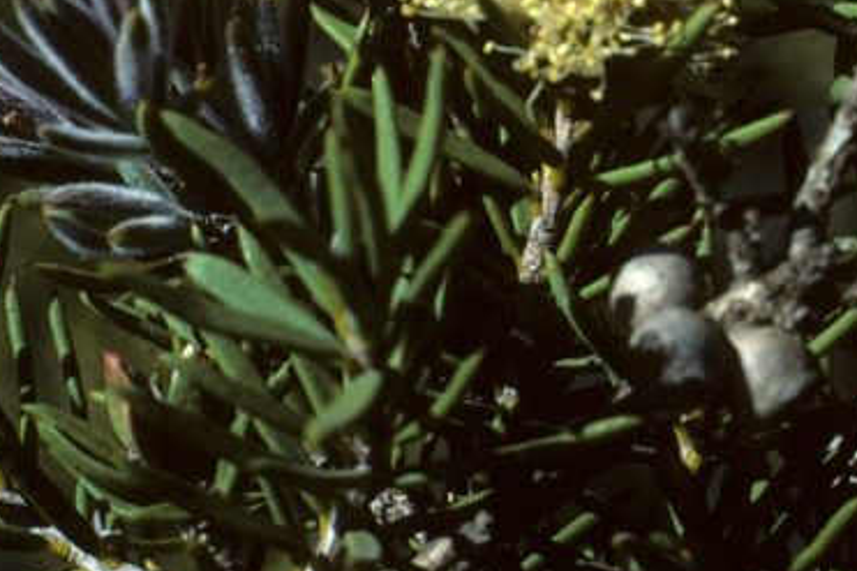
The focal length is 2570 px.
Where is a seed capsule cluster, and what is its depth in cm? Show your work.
Location: (701, 343)
Endpoints: (613, 290), (800, 401)
Size in the image = sqrt((800 - 613)**2 + (401 - 290)**2) = 217 px
Real size ~ 1.1 cm
Depth = focal length * real size / size in the image = 2570 * 1.1 / 217 = 13.0 cm
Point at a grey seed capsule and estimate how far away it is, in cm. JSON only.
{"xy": [675, 359], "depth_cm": 12.4}
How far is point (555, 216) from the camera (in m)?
0.140
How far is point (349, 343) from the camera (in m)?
0.119
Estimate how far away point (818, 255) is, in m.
0.127
